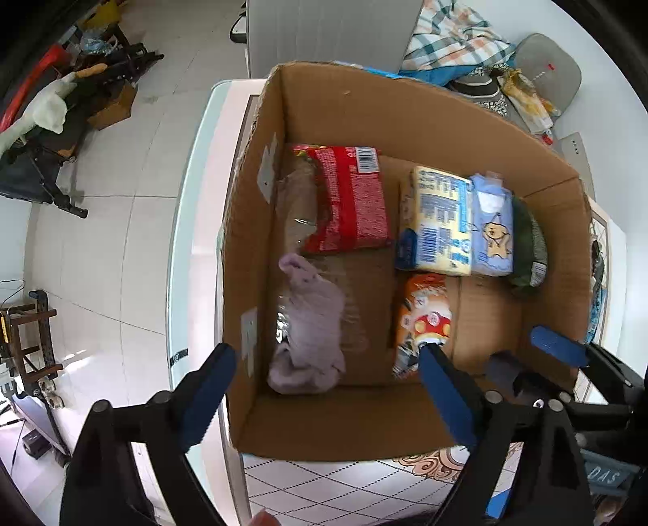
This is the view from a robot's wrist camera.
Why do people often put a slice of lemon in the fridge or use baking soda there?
To reduce bad smells
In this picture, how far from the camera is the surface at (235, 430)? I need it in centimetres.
I'd estimate 11.4 centimetres.
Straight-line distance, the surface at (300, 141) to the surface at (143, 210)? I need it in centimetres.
98.9 centimetres
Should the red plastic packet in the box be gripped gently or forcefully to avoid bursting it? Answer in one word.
Gently
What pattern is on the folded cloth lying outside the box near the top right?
It has a checked plaid pattern in white and bluish-green with some orange.
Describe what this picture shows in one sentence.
An open cardboard box holding several packaged items and a bunched-up purplish-grey cloth is seen from above, with dark gripper arms reaching in from the bottom of the view.
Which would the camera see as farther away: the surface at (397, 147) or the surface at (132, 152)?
The surface at (132, 152) is the more distant one.
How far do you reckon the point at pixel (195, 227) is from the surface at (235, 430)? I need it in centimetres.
Around 18.0 centimetres.
